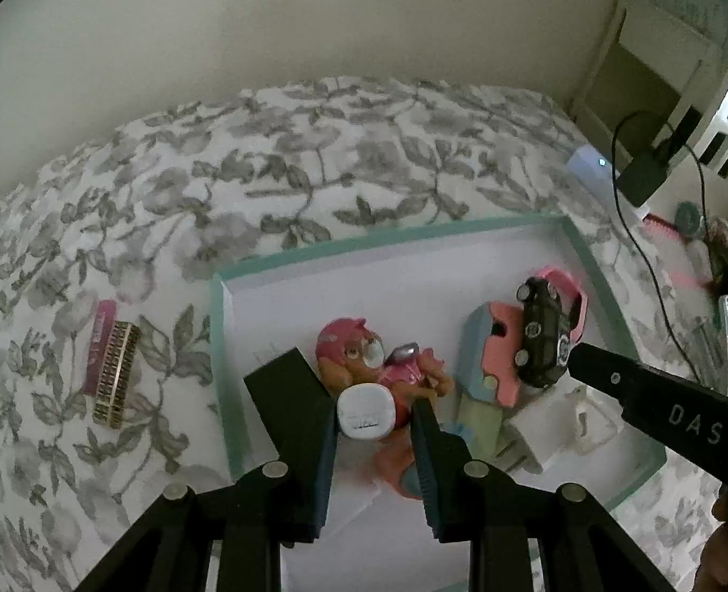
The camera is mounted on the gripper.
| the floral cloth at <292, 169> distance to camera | 28.8 centimeters |
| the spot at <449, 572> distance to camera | 14.5 centimeters |
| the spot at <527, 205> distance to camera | 28.9 centimeters |
